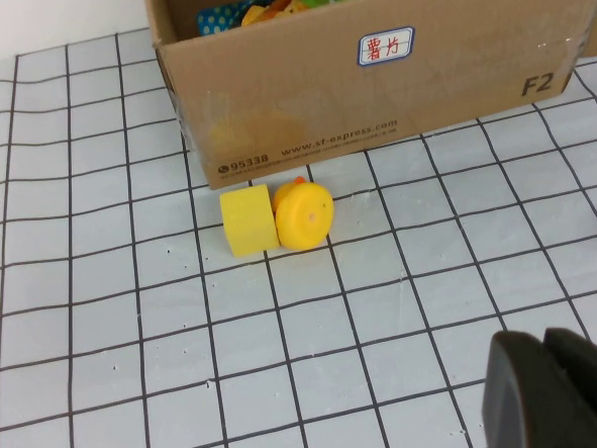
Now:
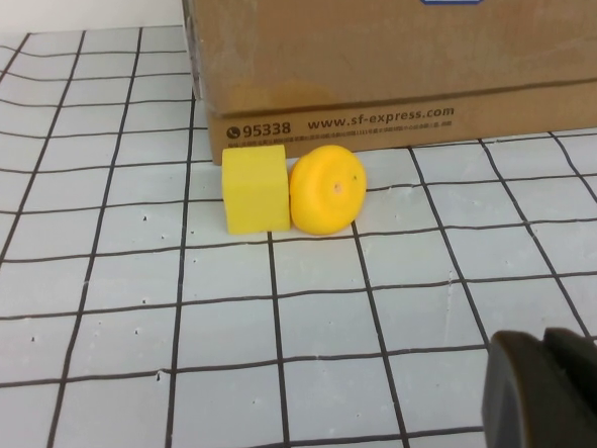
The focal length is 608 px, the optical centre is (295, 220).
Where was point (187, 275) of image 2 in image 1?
[210, 298]
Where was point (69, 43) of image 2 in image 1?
[56, 64]
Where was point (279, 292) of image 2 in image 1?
[279, 304]
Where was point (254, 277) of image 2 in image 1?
[259, 294]
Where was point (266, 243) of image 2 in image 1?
[263, 261]
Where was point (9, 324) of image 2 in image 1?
[94, 357]
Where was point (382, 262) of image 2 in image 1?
[351, 268]
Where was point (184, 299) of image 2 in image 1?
[212, 320]
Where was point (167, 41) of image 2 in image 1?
[142, 49]
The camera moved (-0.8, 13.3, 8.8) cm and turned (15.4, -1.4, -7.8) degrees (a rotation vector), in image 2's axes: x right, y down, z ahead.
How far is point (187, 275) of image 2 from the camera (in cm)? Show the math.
Match in image 1: (210, 298)
Lens distortion: small
With the camera's turn undone = (210, 298) rotated by (-15.4, 1.4, 7.8) degrees = (197, 461)
Shift in y = 461 - 275 = 186 px
Pixels from centre = 461 - 220 = 241 px
Depth = (focal length × move down - pixels from centre × move ahead) / shift = (608 × 13.3 - 241 × 8.8) / 186 = (8086.4 - 2120.8) / 186 = 5965.6 / 186 = 32.1 cm
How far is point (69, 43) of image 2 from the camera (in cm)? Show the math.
Match in image 1: (56, 64)
Lens distortion: small
With the camera's turn undone = (56, 64) rotated by (-15.4, 1.4, 7.8) degrees = (93, 203)
Shift in y = 203 - 43 = 160 px
Pixels from centre = 203 - 220 = -17 px
Depth = (focal length × move down - pixels from centre × move ahead) / shift = (608 × 13.3 - (-17) × 8.8) / 160 = (8086.4 - (-149.6)) / 160 = 8236 / 160 = 51.5 cm
